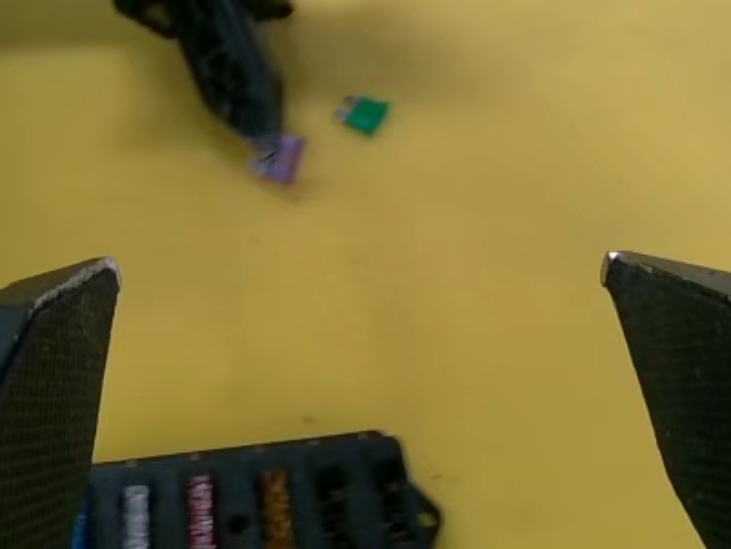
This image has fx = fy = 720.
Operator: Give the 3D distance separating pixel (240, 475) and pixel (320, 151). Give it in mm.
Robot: 140 mm
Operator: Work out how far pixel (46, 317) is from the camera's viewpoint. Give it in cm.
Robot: 7.4 cm
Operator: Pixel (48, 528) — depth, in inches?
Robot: 3.0 in
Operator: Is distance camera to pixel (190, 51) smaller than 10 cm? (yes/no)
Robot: No
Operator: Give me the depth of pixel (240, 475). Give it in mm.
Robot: 182 mm
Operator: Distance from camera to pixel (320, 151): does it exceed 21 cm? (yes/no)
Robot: Yes
